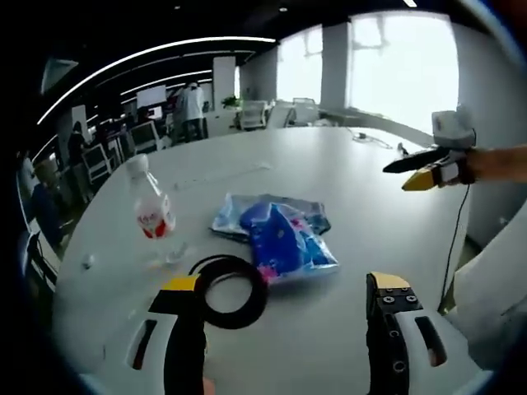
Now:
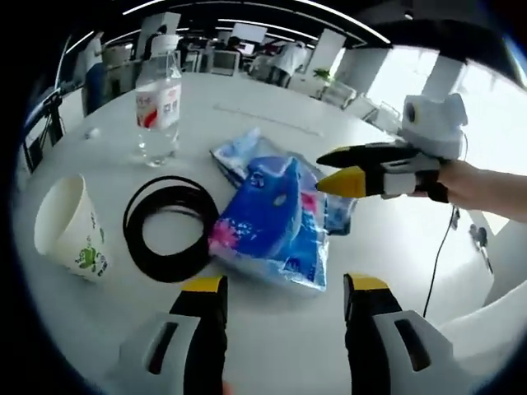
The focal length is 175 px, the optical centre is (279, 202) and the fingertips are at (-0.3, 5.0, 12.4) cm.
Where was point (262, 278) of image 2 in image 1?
[304, 278]
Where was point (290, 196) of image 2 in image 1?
[284, 227]
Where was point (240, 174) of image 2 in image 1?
[243, 232]
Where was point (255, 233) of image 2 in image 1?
[282, 260]
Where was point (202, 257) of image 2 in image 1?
[262, 294]
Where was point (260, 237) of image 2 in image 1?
[287, 259]
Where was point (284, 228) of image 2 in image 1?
[296, 246]
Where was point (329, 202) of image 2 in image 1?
[307, 215]
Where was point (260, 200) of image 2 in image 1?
[269, 240]
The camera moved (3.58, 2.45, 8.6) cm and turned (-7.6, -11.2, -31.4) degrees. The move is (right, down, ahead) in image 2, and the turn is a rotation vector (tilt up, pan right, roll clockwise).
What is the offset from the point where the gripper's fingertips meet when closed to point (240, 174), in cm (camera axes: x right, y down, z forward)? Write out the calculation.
Same point in image 1: (243, 232)
Lens distortion: small
Corrected for the turn = (243, 232) rotated by (7.6, 11.2, 31.4) degrees = (272, 196)
Disparity in x = 272 − 240 = 32 px
Pixels from centre = 272 − 279 = -7 px
Depth = (focal length × move right − pixels from centre × move ahead) ÷ disparity = (175 × 3.58 − (-7) × 8.6) ÷ 32 = (626.5 − (-60.2)) ÷ 32 = 686.7 ÷ 32 = 21.5 cm
Right of the camera ≈ -4.9 cm
Down from the camera ≈ -3.5 cm
Offset = (right, down, depth) − fingertips = (-4.9, -3.5, 21.5) − (-0.3, 5.0, 12.4) = (-4.6, -8.5, 9.1) cm
If I closed now, would that point be between the fingertips? no
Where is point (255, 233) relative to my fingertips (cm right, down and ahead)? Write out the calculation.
Same point in image 1: (282, 260)
Lens distortion: small
Corrected for the turn = (282, 260) rotated by (7.6, 11.2, 31.4) degrees = (290, 239)
Disparity in x = 290 − 255 = 35 px
Pixels from centre = 290 − 279 = 11 px
Depth = (focal length × move right − pixels from centre × move ahead) ÷ disparity = (175 × 3.58 − 11 × 8.6) ÷ 35 = (626.5 − 94.6) ÷ 35 = 531.9 ÷ 35 = 15.2 cm
Right of the camera = (x − centre x) × depth ÷ focal length = (255 − 279) × 15.2 ÷ 175 = -2.1 cm
Down from the camera = (y − centre y) × depth ÷ focal length = (233 − 202) × 15.2 ÷ 175 = 2.7 cm
Offset = (right, down, depth) − fingertips = (-2.1, 2.7, 15.2) − (-0.3, 5.0, 12.4) = (-1.8, -2.3, 2.8) cm
If I closed now, would that point be between the fingertips? no
